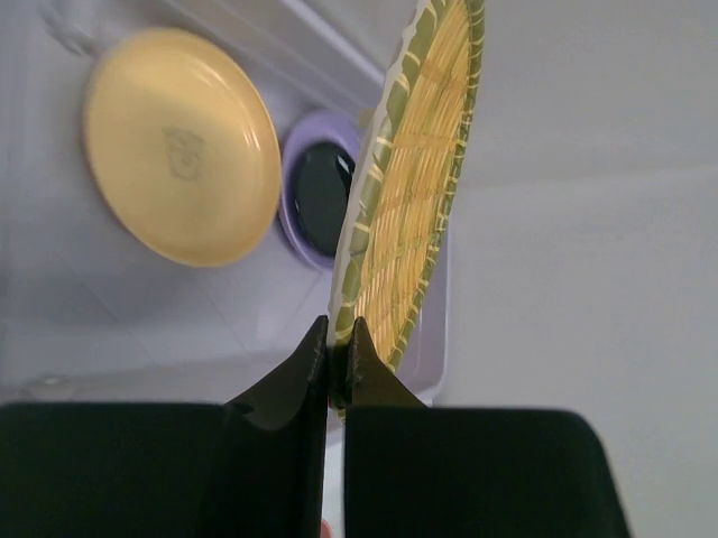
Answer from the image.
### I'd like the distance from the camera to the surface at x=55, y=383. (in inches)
12.1

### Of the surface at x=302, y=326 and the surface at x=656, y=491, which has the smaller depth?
surface at x=302, y=326

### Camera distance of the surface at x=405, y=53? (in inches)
4.7

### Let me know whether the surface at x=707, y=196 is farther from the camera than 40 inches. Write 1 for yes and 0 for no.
0

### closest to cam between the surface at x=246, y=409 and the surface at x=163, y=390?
surface at x=246, y=409

